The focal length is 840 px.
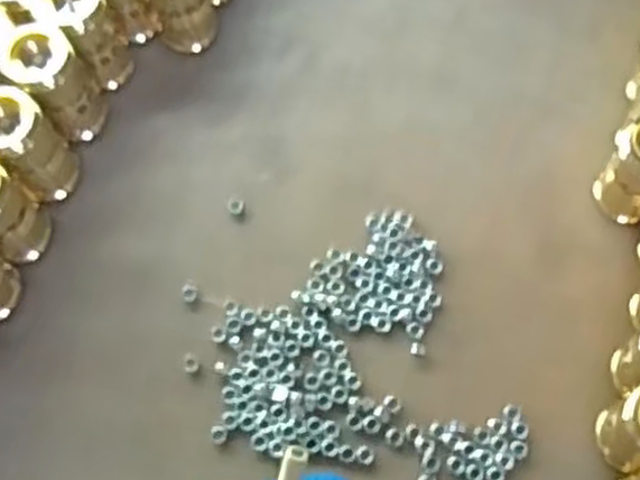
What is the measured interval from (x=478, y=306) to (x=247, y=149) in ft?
0.483

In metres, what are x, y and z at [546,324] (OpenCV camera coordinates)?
(0.111, 0.041, 0.400)

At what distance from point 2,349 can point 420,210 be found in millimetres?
215

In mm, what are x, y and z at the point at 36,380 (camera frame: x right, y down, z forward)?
(-134, 67, 417)

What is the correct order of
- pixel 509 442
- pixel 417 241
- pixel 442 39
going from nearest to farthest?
pixel 509 442
pixel 417 241
pixel 442 39

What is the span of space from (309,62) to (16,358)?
0.213 metres

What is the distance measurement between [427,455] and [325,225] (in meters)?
0.124

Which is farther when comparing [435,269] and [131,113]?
[131,113]

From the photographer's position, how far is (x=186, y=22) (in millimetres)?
450

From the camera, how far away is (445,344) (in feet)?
1.315

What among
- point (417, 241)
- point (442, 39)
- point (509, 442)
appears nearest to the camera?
point (509, 442)

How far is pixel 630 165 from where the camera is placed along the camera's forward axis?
1.257 ft

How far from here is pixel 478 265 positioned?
413mm

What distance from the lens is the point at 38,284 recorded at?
436 millimetres

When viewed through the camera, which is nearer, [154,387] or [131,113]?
[154,387]

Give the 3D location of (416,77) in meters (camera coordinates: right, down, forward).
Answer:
(0.053, -0.089, 0.456)

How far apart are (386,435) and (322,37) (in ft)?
0.724

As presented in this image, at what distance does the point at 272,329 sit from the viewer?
40.7 cm

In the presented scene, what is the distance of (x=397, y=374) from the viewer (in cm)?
39.8

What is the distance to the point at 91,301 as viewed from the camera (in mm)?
428

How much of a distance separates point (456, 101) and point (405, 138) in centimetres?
3.7

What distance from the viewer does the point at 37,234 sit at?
17.04 inches

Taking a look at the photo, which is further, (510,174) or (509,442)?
(510,174)
